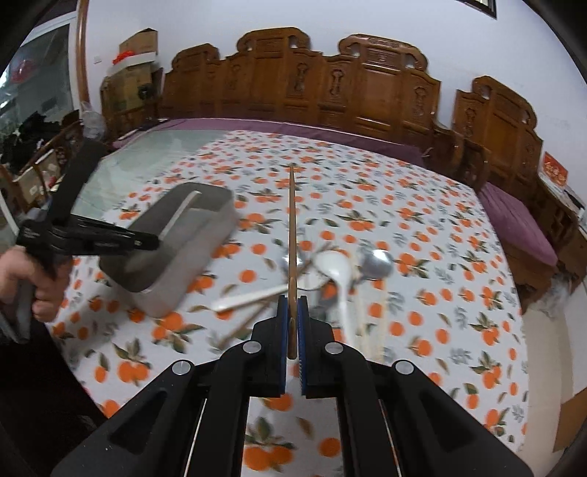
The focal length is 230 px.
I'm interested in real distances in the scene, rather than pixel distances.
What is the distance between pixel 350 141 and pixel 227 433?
1.169 metres

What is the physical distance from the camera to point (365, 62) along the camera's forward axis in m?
0.909

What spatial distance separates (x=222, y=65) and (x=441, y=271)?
1765mm

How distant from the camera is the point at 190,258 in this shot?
0.253 meters

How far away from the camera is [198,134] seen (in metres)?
0.717

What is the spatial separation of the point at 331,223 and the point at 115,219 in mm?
430

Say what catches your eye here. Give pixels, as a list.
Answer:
- brown wooden chopstick [292, 228]
- tray [176, 250]

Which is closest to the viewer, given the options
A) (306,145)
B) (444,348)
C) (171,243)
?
(444,348)

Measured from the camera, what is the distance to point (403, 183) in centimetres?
49.1

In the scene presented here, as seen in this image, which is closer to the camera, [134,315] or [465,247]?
[134,315]

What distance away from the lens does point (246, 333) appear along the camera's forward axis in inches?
8.94

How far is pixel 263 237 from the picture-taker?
0.334m

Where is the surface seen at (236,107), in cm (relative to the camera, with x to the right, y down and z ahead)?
(-38.0, -96.0, 130.5)

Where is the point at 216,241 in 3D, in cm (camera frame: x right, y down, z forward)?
(-10.5, -0.8, 30.2)

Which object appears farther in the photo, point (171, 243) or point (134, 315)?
point (171, 243)

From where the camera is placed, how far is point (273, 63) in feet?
3.543

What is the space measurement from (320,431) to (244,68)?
1.734 m

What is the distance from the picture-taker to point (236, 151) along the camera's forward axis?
22.66 inches
